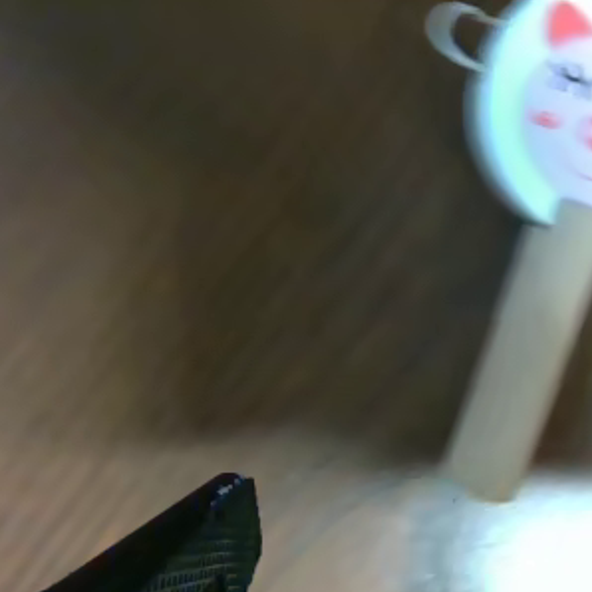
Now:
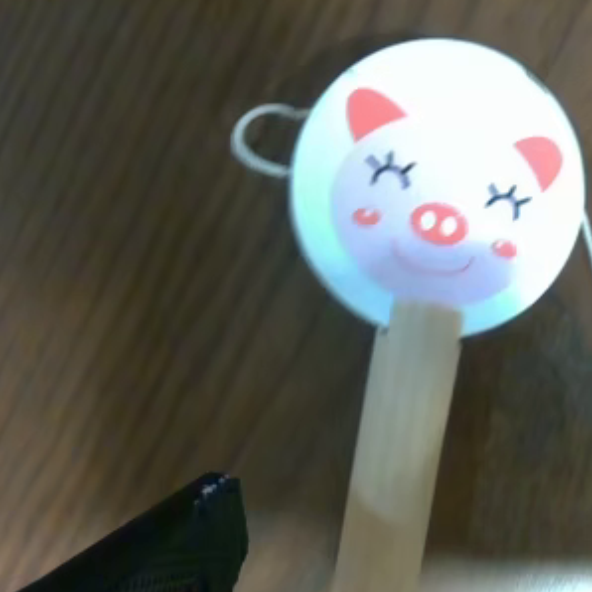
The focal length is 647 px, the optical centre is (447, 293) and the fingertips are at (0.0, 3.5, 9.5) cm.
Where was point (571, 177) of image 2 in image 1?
out of view
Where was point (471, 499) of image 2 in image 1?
[582, 396]
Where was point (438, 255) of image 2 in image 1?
out of view
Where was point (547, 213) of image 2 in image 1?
out of view
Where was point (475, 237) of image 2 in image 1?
out of view
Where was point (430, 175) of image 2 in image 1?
out of view
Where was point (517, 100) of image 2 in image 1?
out of view
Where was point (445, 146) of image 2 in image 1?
out of view
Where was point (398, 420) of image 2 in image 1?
[544, 305]
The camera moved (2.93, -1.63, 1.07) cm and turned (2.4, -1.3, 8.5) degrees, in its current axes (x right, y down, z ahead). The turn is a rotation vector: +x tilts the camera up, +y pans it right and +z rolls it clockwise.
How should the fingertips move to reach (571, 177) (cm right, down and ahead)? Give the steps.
Same point in image 1: out of view, so can't triangulate
Depth by eye ≈ 11.1 cm
Right of the camera = (x - centre x) · depth / focal length = (571 - 447) · 11.1 / 647 = 2.1 cm
Down from the camera = (y - centre y) · depth / focal length = (177 - 293) · 11.1 / 647 = -2.0 cm
From the fingertips = (right, down, depth) - fingertips = (2.1, -2.0, 11.1) - (0.0, 3.5, 9.5) = (2.1, -5.5, 1.6) cm
Between the fingers? no
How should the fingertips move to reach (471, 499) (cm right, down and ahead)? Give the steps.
Same point in image 1: (582, 396)
Lens distortion: small
Without the rotation = (582, 396) rotated by (-2.4, 1.3, -8.5) degrees = (614, 402)
Parallax in x = 614 - 471 = 143 px
Pixels from centre = 614 - 447 = 167 px
Depth = (focal length · move right - pixels from centre · move ahead) / parallax = (647 · 2.93 - 167 · 1.07) / 143 = (1895.71 - 178.69) / 143 = 1717.02 / 143 = 12.0 cm
Right of the camera = (x - centre x) · depth / focal length = (471 - 447) · 12.0 / 647 = 0.4 cm
Down from the camera = (y - centre y) · depth / focal length = (499 - 293) · 12.0 / 647 = 3.8 cm
From the fingertips = (right, down, depth) - fingertips = (0.4, 3.8, 12.0) - (0.0, 3.5, 9.5) = (0.4, 0.3, 2.5) cm
Between the fingers? no
